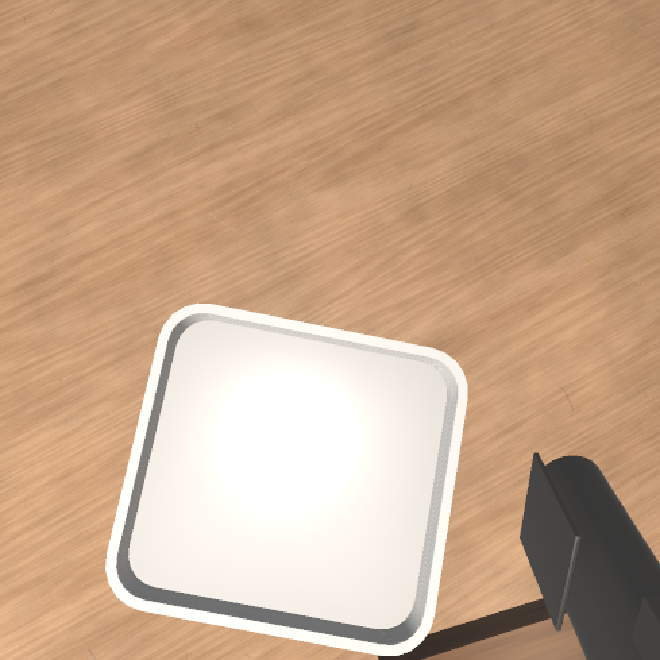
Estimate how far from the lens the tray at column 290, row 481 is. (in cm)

35.8cm, roughly.

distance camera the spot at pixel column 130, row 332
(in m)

That's 0.367m.

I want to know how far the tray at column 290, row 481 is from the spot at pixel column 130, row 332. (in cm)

It's about 12.4cm.

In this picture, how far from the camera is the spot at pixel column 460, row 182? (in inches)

About 15.5in.

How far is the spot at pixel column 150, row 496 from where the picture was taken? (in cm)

About 35.2cm.

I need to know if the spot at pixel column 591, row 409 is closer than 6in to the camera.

No.

